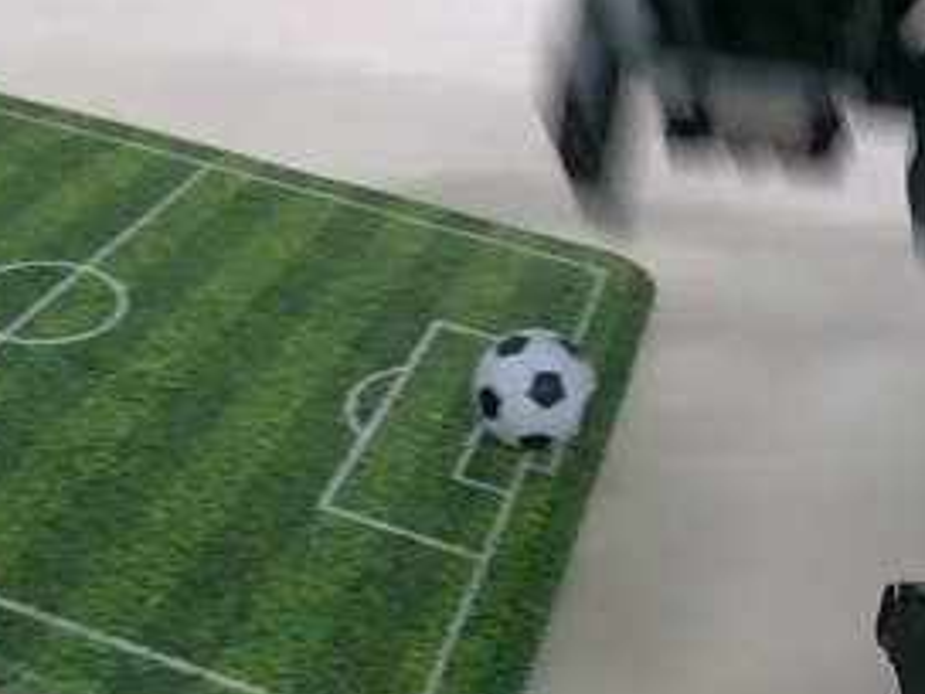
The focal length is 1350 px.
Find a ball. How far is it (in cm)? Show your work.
Pixel: (528, 382)
Edges: (478, 370), (591, 408)
Apparent size = √((591 - 478)² + (408 - 370)²) = 119 px
True size ≈ 2.1 cm
Distance = focal length · true size / apparent size = 1350 · 2.1 / 119 = 23.8 cm
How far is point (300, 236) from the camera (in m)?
0.31
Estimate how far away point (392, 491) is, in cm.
23.1
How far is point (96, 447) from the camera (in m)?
0.23
